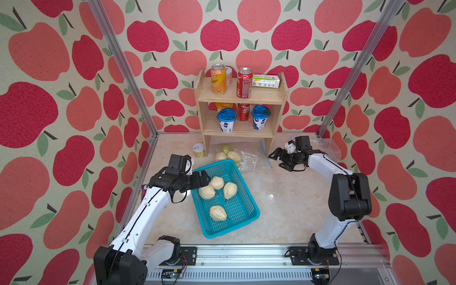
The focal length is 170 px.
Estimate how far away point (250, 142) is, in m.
1.186
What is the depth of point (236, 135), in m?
0.939
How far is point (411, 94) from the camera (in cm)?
63.6
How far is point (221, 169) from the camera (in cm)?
99.0
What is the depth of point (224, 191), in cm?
90.8
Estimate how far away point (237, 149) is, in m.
1.128
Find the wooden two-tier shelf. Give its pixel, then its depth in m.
(244, 130), 0.955 m
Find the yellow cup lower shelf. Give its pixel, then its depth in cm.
(219, 106), 93.2 cm
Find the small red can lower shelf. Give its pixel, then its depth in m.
(243, 110), 0.922 m
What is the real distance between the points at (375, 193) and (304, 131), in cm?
58.8
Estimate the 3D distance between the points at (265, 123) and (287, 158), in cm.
22.1
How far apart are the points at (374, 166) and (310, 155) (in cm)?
37.1
